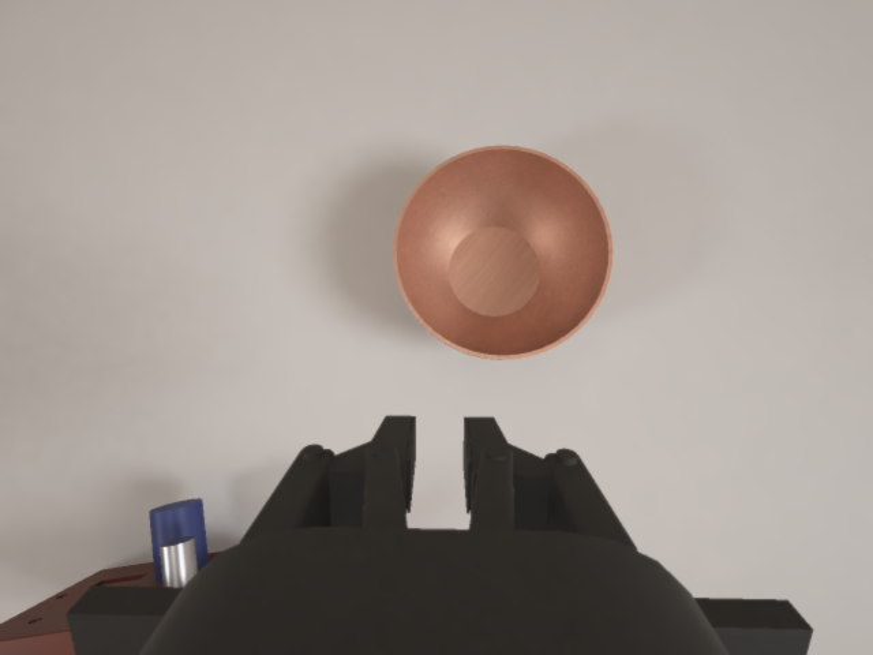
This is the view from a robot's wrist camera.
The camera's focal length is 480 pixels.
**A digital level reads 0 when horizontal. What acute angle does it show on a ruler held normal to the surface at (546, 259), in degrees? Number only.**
53

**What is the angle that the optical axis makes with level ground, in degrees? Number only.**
83

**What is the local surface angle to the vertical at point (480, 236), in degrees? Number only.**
88

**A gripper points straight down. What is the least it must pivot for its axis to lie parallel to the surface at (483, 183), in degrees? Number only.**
30

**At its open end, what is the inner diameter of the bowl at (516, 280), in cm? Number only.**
9.6

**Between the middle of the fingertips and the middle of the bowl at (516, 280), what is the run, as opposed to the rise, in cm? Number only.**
7.9

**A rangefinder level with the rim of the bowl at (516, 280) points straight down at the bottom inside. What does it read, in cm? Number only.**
4.4

